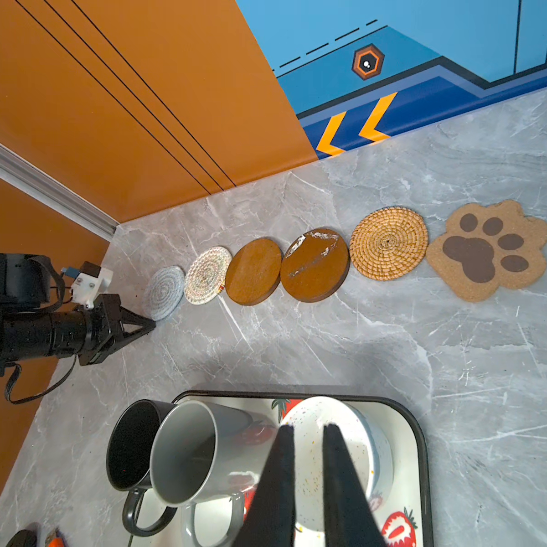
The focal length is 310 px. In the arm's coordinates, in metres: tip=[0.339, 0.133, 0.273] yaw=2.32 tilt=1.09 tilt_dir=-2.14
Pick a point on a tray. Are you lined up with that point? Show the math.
Tray: at (406, 504)
Going straight down, the gripper lands at: (426, 459)
Error right in the image ≈ -0.026 m
Error up in the image ≈ -0.033 m
Image right, in the arm's axes = (cos(yaw), sin(yaw)) = (cos(2.32), sin(2.32)) = (-0.681, 0.732)
Image up, in the arm's axes = (-sin(yaw), cos(yaw)) = (-0.732, -0.681)
Move = error right × image right + error up × image up = -0.026 × (-0.681, 0.732) + (-0.033) × (-0.732, -0.681) = (0.042, 0.003) m
Target = tip + move = (0.339, 0.133) + (0.042, 0.003) = (0.381, 0.136) m
Distance to move = √(0.042² + 0.003²) = 0.042 m
Lined up (within 0.02 m)? 0.042 ≥ 0.02, so no
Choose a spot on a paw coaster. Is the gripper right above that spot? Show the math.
Paw coaster: at (485, 253)
Going straight down, the gripper lands at: (426, 459)
Error right in the image ≈ 0.101 m
Error up in the image ≈ 0.188 m
Image right, in the arm's axes = (cos(yaw), sin(yaw)) = (cos(2.32), sin(2.32)) = (-0.681, 0.732)
Image up, in the arm's axes = (-sin(yaw), cos(yaw)) = (-0.732, -0.681)
Move = error right × image right + error up × image up = 0.101 × (-0.681, 0.732) + 0.188 × (-0.732, -0.681) = (-0.206, -0.054) m
Target = tip + move = (0.339, 0.133) + (-0.206, -0.054) = (0.133, 0.079) m
Distance to move = √((-0.206)² + (-0.054)²) = 0.213 m
Lined up (within 0.02 m)? 0.213 ≥ 0.02, so no
